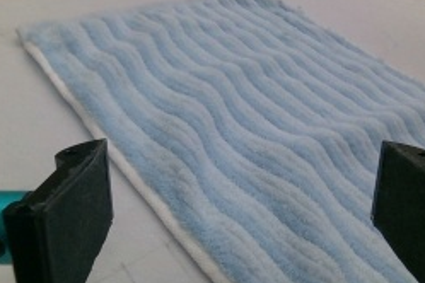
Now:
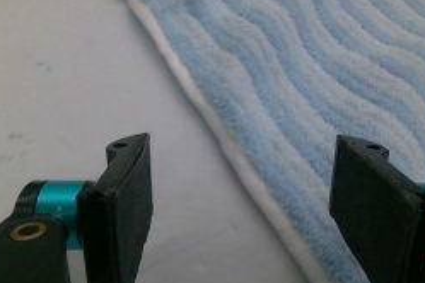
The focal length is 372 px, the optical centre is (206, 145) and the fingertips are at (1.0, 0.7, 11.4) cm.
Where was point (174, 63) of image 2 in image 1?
[55, 79]
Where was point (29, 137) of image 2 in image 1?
out of view
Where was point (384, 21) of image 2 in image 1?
[206, 54]
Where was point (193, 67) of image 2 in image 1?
[67, 80]
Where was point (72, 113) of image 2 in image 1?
out of view
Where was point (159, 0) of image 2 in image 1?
[47, 44]
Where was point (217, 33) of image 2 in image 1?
[87, 61]
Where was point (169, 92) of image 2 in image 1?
[50, 95]
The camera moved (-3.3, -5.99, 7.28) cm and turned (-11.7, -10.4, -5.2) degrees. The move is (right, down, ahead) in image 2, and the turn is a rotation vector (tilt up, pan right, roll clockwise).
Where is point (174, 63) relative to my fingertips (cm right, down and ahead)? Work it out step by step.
Same point in image 1: (55, 79)
Lens distortion: small
Without the rotation = (55, 79) rotated by (11.7, 10.4, 5.2) degrees = (132, -8)
Parallax in y = -8 - 63 = -71 px
Pixels from centre = -8 - 145 = -153 px
Depth = (focal length * move down - pixels from centre * move ahead) / parallax = (372 * (-5.99) - (-153) * 7.28) / (-71) = (-2228.28 - (-1113.84)) / (-71) = -1114.44 / (-71) = 15.7 cm
Right of the camera = (x - centre x) * depth / focal length = (174 - 206) * 15.7 / 372 = -1.4 cm
Down from the camera = (y - centre y) * depth / focal length = (63 - 145) * 15.7 / 372 = -3.5 cm
From the fingertips = (right, down, depth) - fingertips = (-1.4, -3.5, 15.7) - (1.0, 0.7, 11.4) = (-2.4, -4.2, 4.3) cm
Between the fingers? no
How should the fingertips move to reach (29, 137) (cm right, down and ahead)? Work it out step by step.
Same point in image 1: out of view, so can't triangulate
Depth ~ 12.9 cm
Right of the camera = (x - centre x) * depth / focal length = (29 - 206) * 12.9 / 372 = -6.1 cm
Down from the camera = (y - centre y) * depth / focal length = (137 - 145) * 12.9 / 372 = -0.3 cm
From the fingertips = (right, down, depth) - fingertips = (-6.1, -0.3, 12.9) - (1.0, 0.7, 11.4) = (-7.1, -1.0, 1.5) cm
Between the fingers? no
